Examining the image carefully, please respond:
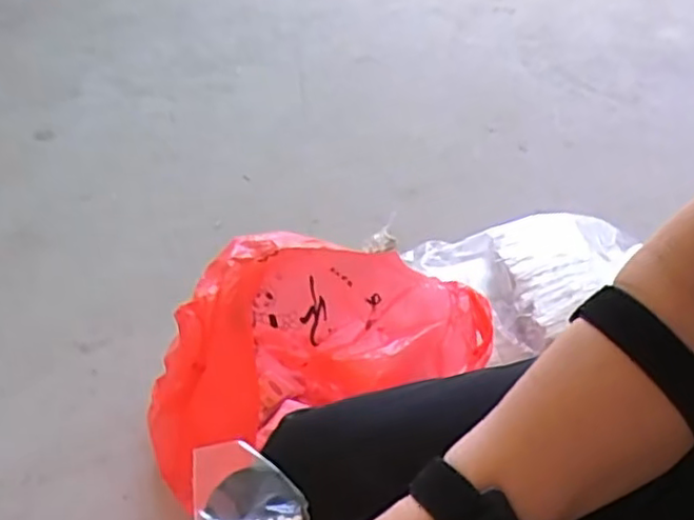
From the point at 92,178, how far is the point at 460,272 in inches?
33.99

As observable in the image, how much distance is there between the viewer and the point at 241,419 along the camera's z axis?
94.8cm

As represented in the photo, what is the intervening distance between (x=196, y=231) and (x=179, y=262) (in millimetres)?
90

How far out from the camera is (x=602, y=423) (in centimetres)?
29.0

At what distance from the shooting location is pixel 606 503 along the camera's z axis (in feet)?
1.012

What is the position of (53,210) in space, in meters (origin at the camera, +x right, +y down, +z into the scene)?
(-0.561, -0.095, 1.454)

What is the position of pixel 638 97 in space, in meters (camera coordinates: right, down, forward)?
(0.658, -0.369, 1.549)

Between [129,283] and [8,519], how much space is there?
427 mm

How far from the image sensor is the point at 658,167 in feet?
4.464

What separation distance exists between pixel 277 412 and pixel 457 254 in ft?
1.087

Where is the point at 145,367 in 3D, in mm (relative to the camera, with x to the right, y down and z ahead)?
(-288, 157, 1068)

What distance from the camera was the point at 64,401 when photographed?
41.88 inches

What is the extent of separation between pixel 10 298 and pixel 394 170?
72.0 cm

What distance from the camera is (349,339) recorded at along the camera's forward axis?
3.029 ft

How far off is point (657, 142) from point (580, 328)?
4.090 ft

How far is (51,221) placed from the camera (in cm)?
144.9

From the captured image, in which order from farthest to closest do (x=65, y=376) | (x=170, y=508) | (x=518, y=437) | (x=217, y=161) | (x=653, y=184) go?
(x=217, y=161) → (x=653, y=184) → (x=65, y=376) → (x=170, y=508) → (x=518, y=437)

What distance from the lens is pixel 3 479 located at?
980mm

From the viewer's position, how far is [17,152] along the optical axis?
1.495m

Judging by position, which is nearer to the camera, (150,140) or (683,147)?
(683,147)

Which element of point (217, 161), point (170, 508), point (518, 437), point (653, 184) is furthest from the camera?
point (217, 161)

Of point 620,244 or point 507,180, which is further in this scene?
point 507,180
